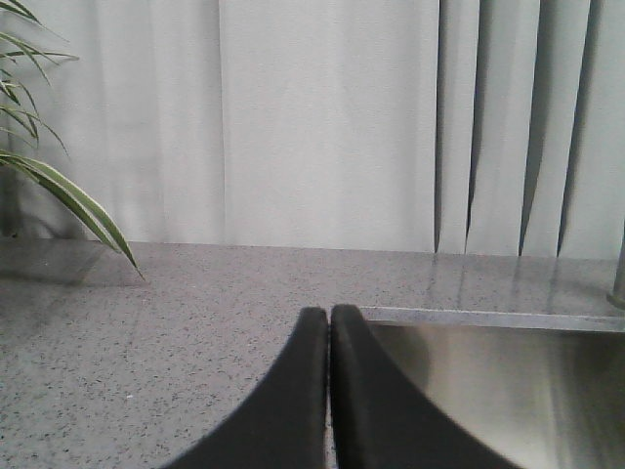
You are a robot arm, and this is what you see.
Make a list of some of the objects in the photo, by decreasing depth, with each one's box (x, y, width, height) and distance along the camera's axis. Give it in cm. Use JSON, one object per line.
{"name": "green plant", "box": [0, 0, 138, 269], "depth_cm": 59.0}
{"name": "white curtain", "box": [4, 0, 621, 259], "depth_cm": 58.4}
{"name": "metal faucet", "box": [607, 229, 18, 81], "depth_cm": 47.7}

